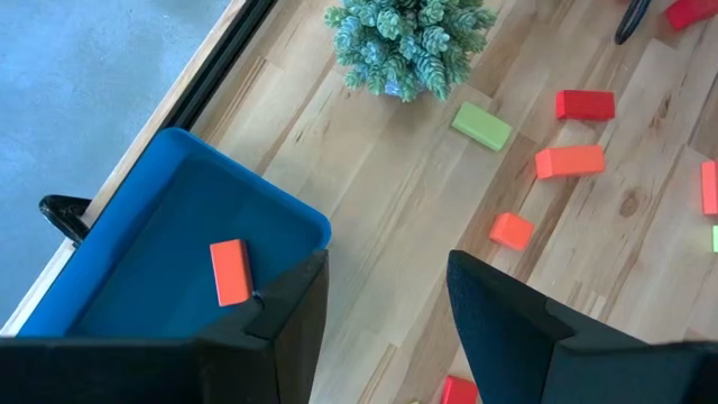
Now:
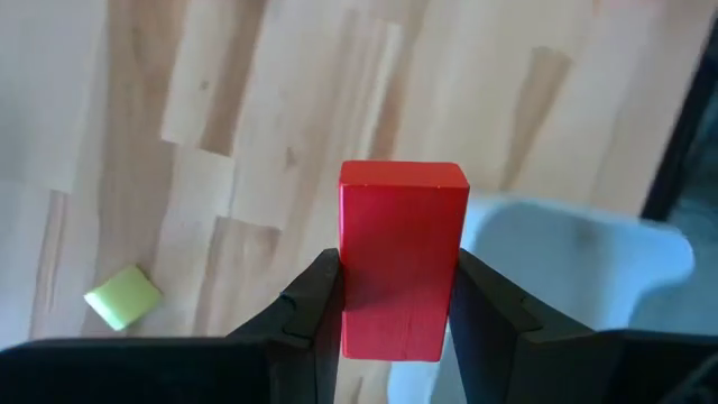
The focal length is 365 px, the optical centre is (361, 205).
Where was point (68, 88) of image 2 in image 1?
[419, 289]
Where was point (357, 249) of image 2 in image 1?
moved
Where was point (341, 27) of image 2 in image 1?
[571, 291]
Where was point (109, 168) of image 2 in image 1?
[424, 338]
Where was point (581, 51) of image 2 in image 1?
out of view
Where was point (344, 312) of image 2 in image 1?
moved
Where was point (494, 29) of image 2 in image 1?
[660, 312]
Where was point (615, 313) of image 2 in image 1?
out of view
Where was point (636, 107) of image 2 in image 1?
out of view
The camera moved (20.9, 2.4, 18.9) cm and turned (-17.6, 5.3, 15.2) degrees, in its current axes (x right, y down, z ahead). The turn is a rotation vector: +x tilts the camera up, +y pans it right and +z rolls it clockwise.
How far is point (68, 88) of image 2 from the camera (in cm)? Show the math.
Same point in image 1: (419, 289)
Lens distortion: small
Corrected for the turn = (419, 289) rotated by (17.6, -5.3, -15.2) degrees = (389, 163)
Disparity in x = 389 - 68 = 321 px
Pixels from centre = 389 - 361 = 28 px
Depth = (focal length * move right - pixels from centre * move ahead) / disparity = (365 * 20.9 - 28 * 18.9) / 321 = (7628.5 - 529.2) / 321 = 7099.3 / 321 = 22.1 cm
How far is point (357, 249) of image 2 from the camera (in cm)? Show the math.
Same point in image 1: it moved, so can't triangulate
Depth: about 9.1 cm
